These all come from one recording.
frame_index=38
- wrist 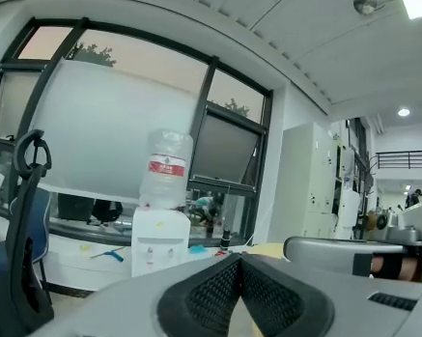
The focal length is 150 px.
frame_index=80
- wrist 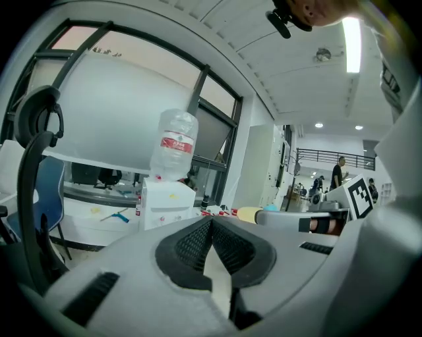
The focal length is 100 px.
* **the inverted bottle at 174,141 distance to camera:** 53 cm.
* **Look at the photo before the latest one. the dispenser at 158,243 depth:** 71 cm.
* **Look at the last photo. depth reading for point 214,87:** 140 cm.
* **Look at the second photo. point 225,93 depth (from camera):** 156 cm.
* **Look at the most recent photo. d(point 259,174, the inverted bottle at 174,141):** 118 cm.
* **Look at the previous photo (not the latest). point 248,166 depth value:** 179 cm.
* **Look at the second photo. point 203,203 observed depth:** 132 cm.
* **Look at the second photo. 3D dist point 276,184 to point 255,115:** 135 cm.
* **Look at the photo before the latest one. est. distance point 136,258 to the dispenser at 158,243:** 14 cm.
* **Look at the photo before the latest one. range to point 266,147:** 176 cm.
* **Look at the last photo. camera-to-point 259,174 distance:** 127 cm.
